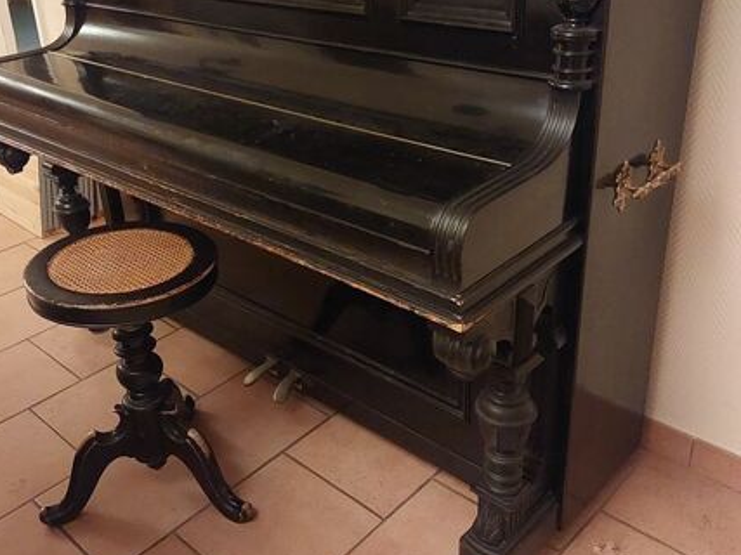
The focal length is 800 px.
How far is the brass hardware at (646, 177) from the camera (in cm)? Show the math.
Edges: (612, 203), (680, 162)
Physical size ≈ 12.8 cm
Size in pixels = sqrt((680 - 612)^2 + (203 - 162)^2) = 79 px
Distance from the camera = focal length * physical size / size in pixels = 800 * 12.8 / 79 = 129.6 cm
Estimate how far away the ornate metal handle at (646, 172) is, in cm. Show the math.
Edges: (613, 205), (680, 163)
Physical size ≈ 12.8 cm
Size in pixels = sqrt((680 - 613)^2 + (205 - 163)^2) = 79 px
Distance from the camera = focal length * physical size / size in pixels = 800 * 12.8 / 79 = 129.6 cm
